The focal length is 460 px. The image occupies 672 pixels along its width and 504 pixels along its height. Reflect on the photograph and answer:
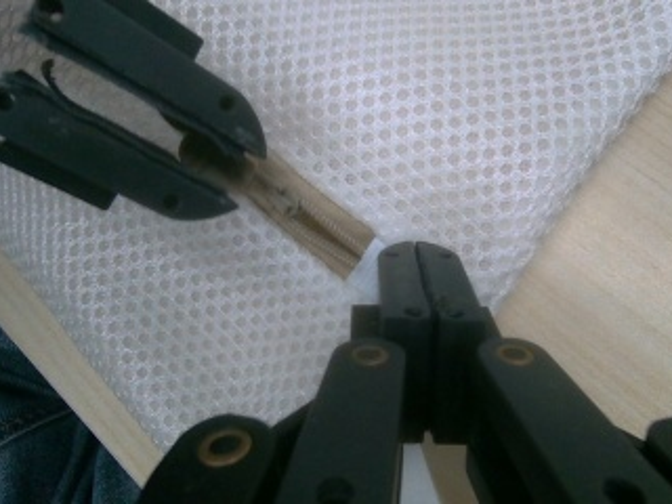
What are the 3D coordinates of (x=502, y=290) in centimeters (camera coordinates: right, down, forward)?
(3.9, 0.9, 10.3)

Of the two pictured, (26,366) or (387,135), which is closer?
(387,135)

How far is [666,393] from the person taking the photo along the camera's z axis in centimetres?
9.7

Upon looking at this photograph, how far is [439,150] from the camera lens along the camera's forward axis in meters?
0.110

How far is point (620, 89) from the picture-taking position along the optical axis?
0.103m

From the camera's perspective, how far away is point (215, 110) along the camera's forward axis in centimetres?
8.7

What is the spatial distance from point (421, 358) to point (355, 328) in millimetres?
12

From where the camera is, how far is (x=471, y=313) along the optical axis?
70 mm

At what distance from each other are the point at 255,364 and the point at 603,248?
0.288 ft

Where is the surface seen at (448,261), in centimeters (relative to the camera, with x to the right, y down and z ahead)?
(2.1, 0.2, 8.4)

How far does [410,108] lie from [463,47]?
2.1cm

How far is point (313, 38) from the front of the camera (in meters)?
0.124

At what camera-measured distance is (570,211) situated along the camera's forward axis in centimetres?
10.6

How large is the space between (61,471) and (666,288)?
0.248 metres

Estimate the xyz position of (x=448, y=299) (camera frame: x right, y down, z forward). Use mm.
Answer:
(18, 8, 73)

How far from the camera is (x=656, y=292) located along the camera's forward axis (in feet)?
0.326

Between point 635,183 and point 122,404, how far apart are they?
143 millimetres

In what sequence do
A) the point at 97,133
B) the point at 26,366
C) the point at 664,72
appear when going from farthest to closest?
the point at 26,366, the point at 664,72, the point at 97,133

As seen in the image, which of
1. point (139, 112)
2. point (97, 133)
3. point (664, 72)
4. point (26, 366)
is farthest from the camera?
point (26, 366)

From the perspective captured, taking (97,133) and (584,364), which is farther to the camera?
(584,364)

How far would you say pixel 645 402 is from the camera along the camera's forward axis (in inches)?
3.86

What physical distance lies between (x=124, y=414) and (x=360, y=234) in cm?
8.1
